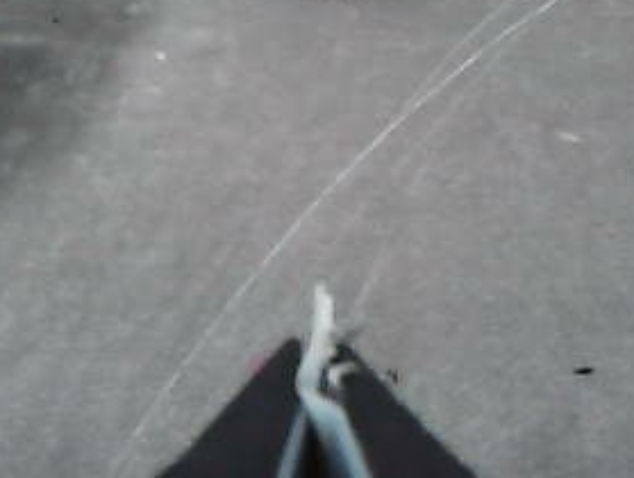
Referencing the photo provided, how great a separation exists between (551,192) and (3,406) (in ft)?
0.621

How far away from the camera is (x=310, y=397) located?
0.111 meters

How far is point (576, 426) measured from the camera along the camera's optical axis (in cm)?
27.1

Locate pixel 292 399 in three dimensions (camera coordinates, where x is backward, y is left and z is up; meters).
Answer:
(-0.109, 0.003, -0.017)

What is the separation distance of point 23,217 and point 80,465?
0.122 meters

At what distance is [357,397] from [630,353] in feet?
0.650

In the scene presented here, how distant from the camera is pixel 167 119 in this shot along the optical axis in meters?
0.414

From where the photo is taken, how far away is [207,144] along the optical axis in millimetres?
395

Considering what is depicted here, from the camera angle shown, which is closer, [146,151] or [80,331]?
[80,331]

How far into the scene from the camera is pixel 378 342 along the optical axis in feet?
0.990

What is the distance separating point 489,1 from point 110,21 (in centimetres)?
18.3

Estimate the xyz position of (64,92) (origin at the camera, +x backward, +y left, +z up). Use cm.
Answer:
(-43.9, 10.9, 6.3)

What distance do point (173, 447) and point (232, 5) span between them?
277 millimetres

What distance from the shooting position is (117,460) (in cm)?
27.6

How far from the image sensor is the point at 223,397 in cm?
29.0

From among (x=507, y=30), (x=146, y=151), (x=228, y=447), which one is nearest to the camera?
(x=228, y=447)

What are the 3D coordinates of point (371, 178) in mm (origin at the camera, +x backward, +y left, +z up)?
(-368, -20, 22)

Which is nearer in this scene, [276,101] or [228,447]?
[228,447]

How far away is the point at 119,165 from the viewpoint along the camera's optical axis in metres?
0.389

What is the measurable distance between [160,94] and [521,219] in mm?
170

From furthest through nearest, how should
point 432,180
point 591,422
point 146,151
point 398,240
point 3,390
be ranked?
point 146,151
point 432,180
point 398,240
point 3,390
point 591,422

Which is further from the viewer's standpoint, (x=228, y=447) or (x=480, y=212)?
(x=480, y=212)

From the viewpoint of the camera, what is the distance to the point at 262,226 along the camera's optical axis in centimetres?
35.1
